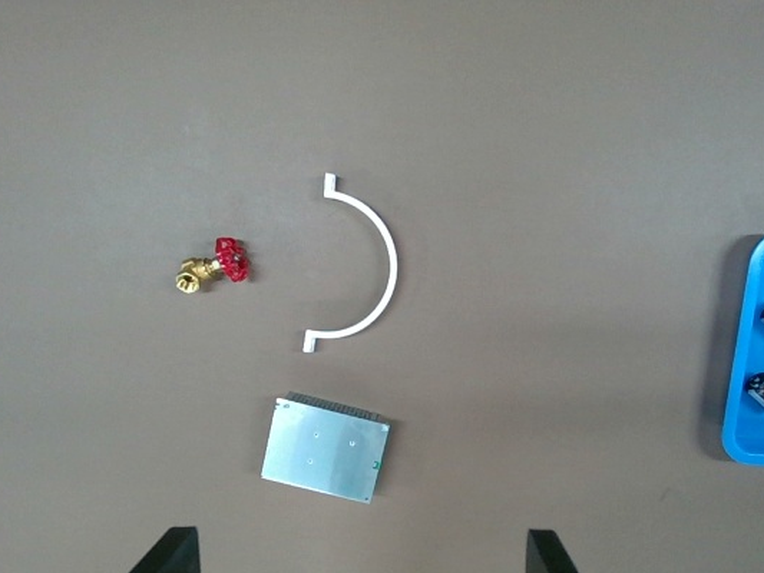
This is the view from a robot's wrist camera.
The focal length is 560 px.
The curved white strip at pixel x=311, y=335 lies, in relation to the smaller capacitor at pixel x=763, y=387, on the left side of it in the image.
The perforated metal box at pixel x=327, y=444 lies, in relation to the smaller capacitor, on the left side of it in the image.
